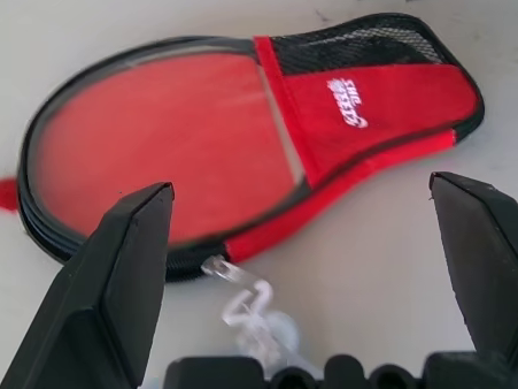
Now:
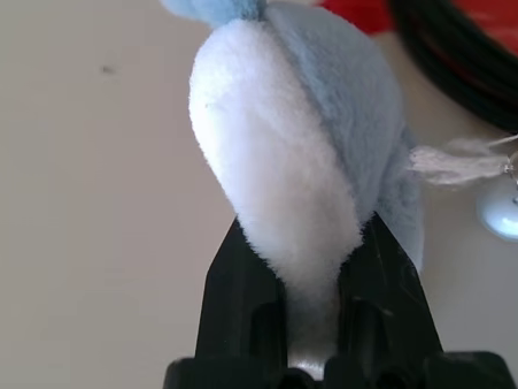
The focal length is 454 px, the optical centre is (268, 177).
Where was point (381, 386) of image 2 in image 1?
on the gripper
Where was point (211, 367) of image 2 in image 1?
on the gripper
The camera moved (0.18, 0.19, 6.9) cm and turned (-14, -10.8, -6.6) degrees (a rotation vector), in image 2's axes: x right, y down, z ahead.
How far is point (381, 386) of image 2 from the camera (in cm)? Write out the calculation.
Same point in image 1: it moves with the camera, so can't triangulate
Depth by eye ≈ 6.5 cm
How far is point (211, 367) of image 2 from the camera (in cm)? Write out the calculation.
Same point in image 1: it moves with the camera, so can't triangulate
Depth by eye ≈ 6.3 cm
